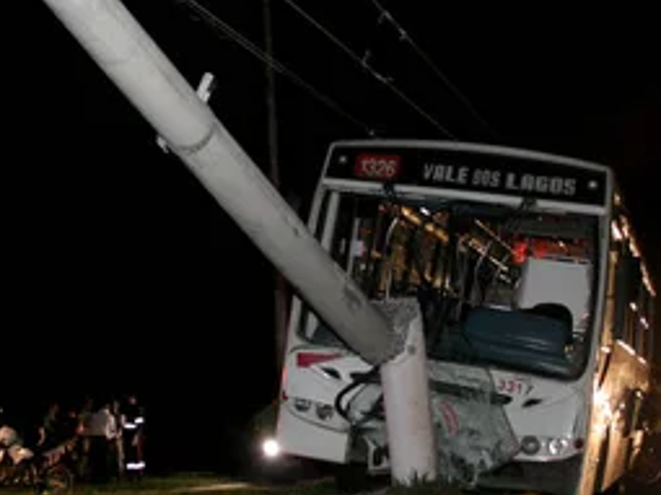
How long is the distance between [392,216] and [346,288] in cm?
280

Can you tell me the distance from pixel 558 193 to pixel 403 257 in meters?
1.66

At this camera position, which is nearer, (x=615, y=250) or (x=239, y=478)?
(x=615, y=250)

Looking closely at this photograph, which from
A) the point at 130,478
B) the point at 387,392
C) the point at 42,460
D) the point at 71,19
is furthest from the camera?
the point at 130,478

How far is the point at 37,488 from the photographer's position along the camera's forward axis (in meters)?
19.6

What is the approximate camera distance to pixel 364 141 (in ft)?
47.9

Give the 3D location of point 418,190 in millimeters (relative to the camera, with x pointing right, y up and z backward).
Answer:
(858, 567, -14210)

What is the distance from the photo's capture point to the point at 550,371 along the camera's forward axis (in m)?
13.8

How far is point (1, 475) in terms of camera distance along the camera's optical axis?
66.4 feet

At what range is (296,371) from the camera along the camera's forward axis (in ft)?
46.4

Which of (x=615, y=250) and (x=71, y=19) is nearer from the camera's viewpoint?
(x=71, y=19)

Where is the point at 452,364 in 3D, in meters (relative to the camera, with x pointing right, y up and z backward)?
(1.16, -1.12, -14.11)

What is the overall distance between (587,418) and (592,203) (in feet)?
6.83

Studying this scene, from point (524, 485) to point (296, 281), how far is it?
12.6 feet

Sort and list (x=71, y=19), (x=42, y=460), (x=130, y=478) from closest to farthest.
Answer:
(x=71, y=19) < (x=42, y=460) < (x=130, y=478)

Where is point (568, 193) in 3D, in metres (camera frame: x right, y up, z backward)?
(2.31, 0.54, -14.29)

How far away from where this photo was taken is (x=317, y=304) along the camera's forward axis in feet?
38.5

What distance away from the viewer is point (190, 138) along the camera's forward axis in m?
9.41

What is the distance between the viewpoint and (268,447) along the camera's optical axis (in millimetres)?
14570

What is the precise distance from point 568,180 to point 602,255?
0.81 metres

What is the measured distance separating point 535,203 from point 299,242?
4.03m

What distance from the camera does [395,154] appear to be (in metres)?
14.3

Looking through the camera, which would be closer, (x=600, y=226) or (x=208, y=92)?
(x=208, y=92)
